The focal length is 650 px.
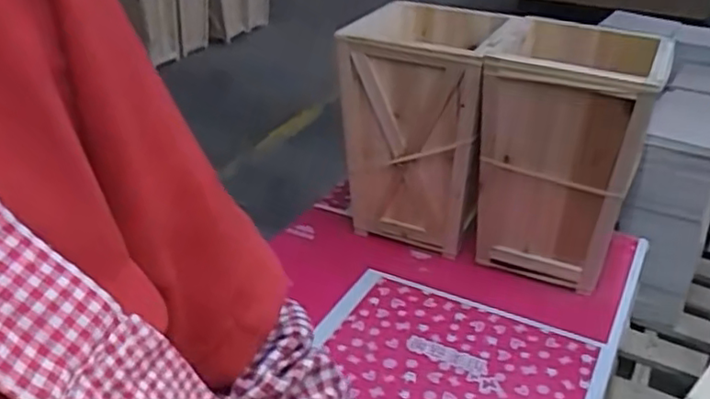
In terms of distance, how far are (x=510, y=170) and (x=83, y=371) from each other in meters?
0.90

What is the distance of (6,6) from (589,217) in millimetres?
917

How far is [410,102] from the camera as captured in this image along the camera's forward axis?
3.374ft

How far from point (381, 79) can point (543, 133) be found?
0.27 meters

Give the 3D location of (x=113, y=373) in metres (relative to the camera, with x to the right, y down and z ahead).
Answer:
(-0.063, 0.045, 0.174)

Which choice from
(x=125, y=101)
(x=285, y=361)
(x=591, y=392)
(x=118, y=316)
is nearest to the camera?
(x=118, y=316)

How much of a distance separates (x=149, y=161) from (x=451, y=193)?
0.89 metres

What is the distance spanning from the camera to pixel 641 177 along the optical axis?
4.221 ft

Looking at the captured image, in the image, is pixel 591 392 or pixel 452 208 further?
pixel 452 208

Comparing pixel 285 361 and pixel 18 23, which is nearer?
pixel 18 23

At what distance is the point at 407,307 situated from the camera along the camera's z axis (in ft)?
3.40

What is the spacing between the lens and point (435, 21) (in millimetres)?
1153

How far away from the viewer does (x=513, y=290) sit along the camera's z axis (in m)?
1.07

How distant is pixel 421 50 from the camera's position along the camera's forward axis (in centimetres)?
97.3

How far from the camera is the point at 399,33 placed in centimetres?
122.0

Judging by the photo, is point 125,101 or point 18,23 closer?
point 18,23

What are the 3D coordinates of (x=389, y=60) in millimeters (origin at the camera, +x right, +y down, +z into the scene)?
(55, -215, 1009)

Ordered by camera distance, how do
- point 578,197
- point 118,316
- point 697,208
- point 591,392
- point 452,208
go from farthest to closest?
1. point 697,208
2. point 452,208
3. point 578,197
4. point 591,392
5. point 118,316

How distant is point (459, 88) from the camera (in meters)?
0.98

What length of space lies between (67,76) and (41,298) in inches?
2.70

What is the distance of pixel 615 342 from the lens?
94.5 cm

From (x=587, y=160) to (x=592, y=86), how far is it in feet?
0.60

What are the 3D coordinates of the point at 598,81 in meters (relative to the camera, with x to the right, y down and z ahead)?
(0.330, -0.160, 0.862)
